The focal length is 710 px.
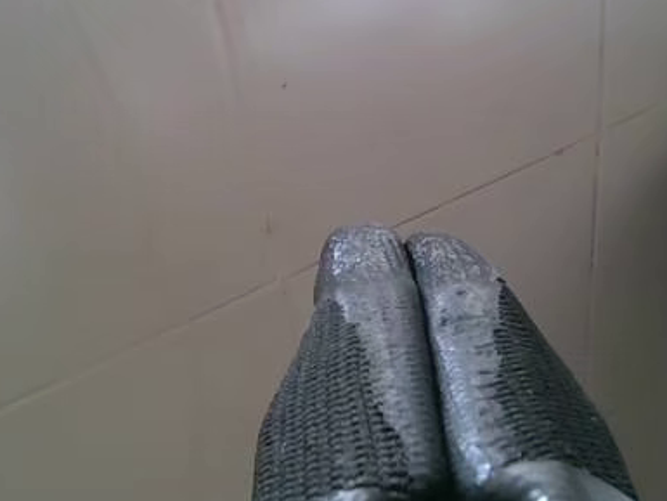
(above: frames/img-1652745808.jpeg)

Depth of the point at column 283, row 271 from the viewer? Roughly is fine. 0.30 meters
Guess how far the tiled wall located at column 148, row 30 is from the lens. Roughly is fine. 0.22 meters
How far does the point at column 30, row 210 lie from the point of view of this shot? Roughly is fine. 0.24 meters
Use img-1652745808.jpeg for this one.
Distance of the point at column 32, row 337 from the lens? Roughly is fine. 0.26 meters
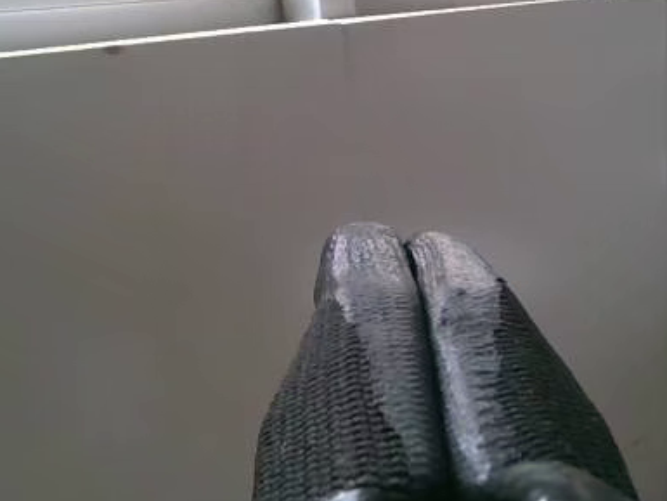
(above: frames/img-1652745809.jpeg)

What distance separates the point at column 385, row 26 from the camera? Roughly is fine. 0.23 meters
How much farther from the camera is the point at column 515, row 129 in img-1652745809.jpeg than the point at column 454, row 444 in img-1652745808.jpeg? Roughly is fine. 0.22 meters
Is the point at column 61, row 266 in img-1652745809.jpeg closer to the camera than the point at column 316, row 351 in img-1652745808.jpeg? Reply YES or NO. NO
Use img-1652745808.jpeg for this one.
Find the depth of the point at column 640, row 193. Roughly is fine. 0.42 meters
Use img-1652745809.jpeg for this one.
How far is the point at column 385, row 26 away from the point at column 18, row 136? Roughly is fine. 0.12 meters
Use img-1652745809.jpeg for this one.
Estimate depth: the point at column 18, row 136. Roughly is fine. 0.18 meters
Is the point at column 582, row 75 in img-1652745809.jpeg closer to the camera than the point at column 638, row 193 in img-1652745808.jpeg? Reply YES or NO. YES
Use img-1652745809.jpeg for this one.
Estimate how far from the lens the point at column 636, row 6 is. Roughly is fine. 0.31 meters
